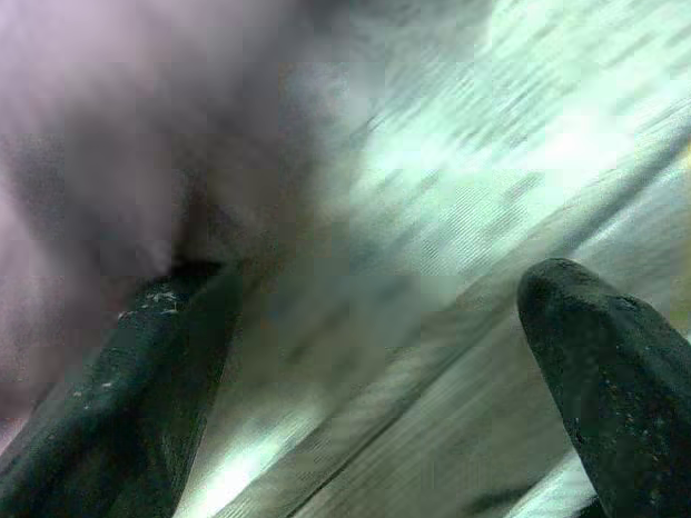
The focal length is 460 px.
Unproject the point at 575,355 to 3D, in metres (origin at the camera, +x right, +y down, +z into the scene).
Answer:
(0.040, 0.017, 0.078)

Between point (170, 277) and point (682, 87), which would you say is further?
point (682, 87)

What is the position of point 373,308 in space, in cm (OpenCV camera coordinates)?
(0.7, 1.2, 10.7)

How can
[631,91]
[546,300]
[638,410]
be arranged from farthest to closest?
[631,91], [546,300], [638,410]

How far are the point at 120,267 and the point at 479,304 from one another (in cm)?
7.9

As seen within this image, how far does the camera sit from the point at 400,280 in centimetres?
10.9

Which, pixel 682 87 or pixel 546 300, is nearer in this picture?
pixel 546 300

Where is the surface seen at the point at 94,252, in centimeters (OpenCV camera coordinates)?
(-4.0, -0.1, 7.3)

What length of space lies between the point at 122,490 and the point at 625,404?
70 mm

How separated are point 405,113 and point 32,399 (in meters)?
0.10

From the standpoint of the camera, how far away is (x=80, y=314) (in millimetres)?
74

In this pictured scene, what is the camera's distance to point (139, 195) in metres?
0.07

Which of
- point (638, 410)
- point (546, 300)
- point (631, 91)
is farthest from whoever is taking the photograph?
point (631, 91)

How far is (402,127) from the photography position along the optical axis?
11.3 centimetres

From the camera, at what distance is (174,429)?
0.07m

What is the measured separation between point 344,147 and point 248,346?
51 millimetres

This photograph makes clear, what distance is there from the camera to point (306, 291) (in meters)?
0.10

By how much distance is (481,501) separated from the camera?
0.11m

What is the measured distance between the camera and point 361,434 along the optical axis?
0.345ft

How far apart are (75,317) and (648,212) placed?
12.9 cm

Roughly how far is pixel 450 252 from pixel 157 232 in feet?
0.22

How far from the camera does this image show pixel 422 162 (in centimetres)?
11.3

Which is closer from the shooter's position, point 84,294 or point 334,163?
point 84,294
